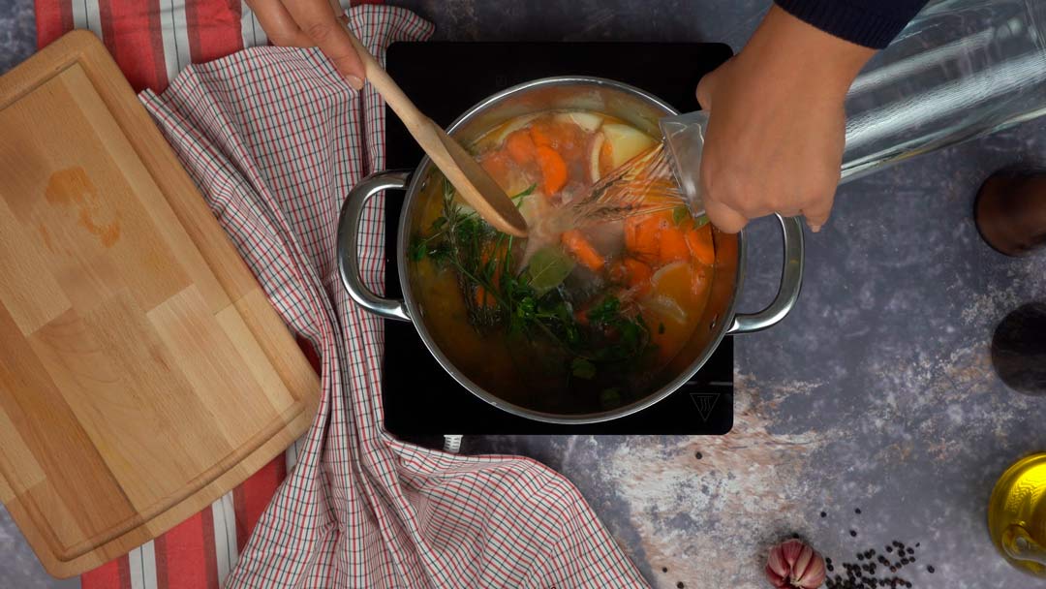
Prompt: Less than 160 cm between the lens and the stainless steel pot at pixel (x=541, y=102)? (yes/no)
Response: yes

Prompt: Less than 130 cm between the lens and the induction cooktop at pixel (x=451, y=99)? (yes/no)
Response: yes

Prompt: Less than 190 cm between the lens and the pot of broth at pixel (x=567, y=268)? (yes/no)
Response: yes

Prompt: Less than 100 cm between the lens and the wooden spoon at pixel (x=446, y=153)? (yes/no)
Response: yes

